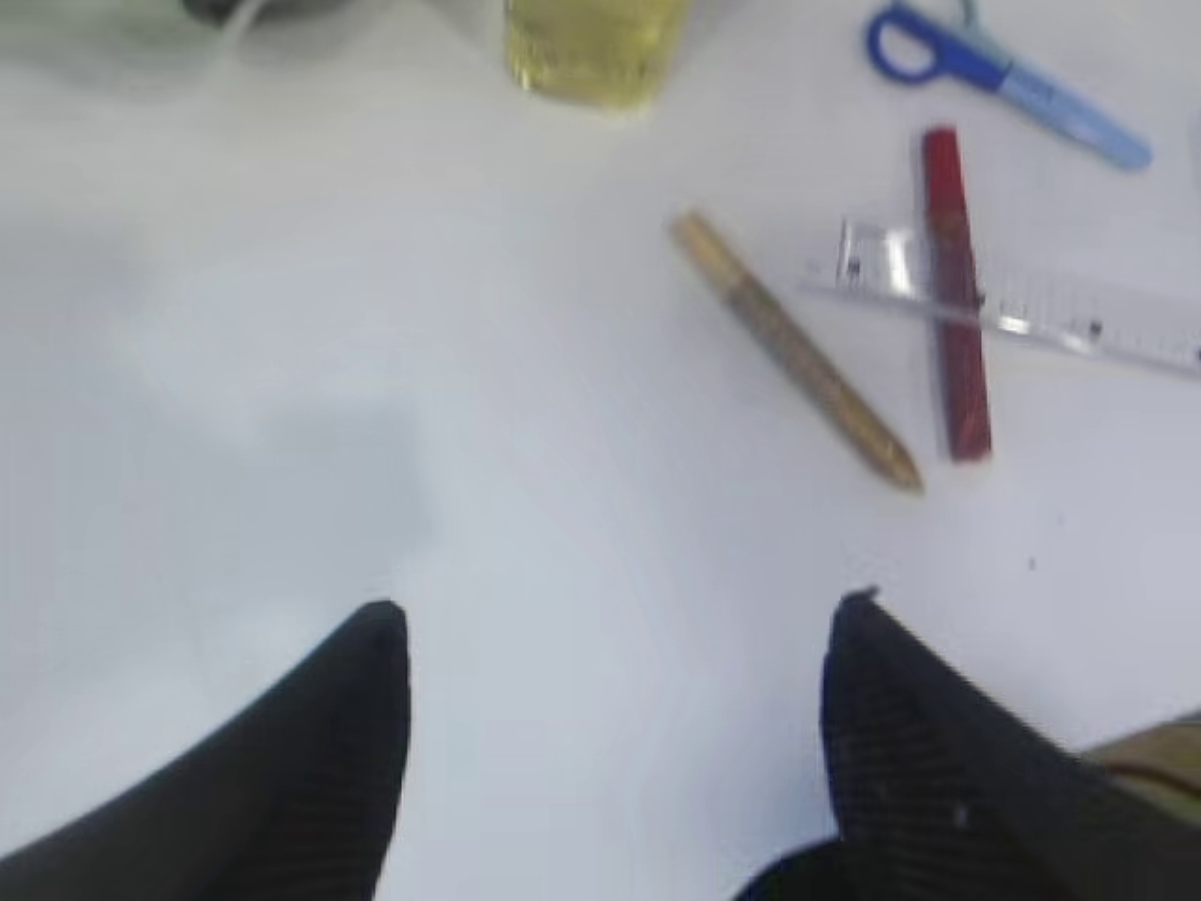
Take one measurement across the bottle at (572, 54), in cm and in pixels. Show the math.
Real size ≈ 5.8 cm
Opposite edges: (507, 54), (672, 54)
Size in pixels = 672 - 507 = 165 px
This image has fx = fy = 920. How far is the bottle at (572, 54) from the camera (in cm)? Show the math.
Depth = focal length × real size / size in pixels = 920 × 5.8 / 165 = 32.3 cm
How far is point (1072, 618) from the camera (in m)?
0.331
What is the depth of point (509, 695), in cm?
30.2
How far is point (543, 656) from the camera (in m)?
0.305
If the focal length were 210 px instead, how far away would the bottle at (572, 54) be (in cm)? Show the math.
Depth = focal length × real size / size in pixels = 210 × 5.8 / 165 = 7.4 cm
